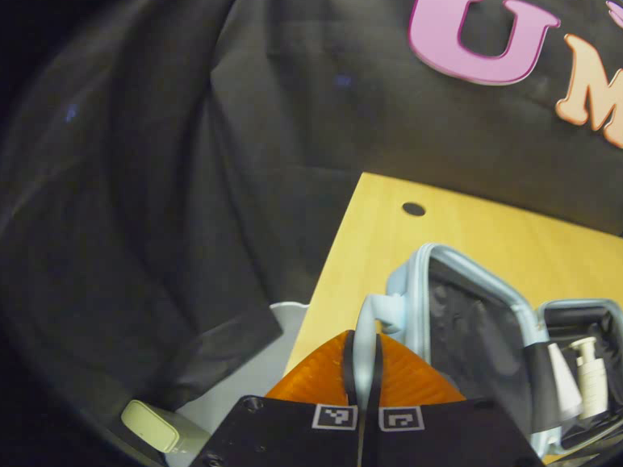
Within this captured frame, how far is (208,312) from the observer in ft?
2.141

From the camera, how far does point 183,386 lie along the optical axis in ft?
1.949

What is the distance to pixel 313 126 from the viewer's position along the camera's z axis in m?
0.539

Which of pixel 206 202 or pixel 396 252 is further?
pixel 206 202

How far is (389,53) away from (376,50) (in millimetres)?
27

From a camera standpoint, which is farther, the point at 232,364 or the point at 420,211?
the point at 232,364

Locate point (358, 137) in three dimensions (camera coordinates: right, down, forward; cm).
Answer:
(9.7, -24.4, 53.4)

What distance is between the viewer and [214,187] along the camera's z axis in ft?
1.857

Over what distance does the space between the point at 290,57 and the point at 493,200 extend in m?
0.625

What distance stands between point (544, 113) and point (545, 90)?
0.064 meters

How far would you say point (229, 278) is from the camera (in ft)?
2.214

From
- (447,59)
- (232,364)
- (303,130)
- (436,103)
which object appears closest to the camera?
(447,59)

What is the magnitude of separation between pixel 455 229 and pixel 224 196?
525 millimetres

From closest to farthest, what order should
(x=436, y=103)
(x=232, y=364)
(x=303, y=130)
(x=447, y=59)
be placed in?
(x=447, y=59) → (x=436, y=103) → (x=303, y=130) → (x=232, y=364)

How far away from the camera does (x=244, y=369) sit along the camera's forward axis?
751 mm

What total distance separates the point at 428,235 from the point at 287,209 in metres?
0.389

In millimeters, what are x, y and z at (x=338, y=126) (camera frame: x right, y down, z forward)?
(50, -269, 526)

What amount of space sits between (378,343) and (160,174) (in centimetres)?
50.9

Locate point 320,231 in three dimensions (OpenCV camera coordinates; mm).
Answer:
(26, -5, 746)

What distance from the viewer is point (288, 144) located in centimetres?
57.5

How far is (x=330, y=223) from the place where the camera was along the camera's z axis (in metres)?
0.718

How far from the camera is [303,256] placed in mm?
816

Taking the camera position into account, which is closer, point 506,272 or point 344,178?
point 506,272
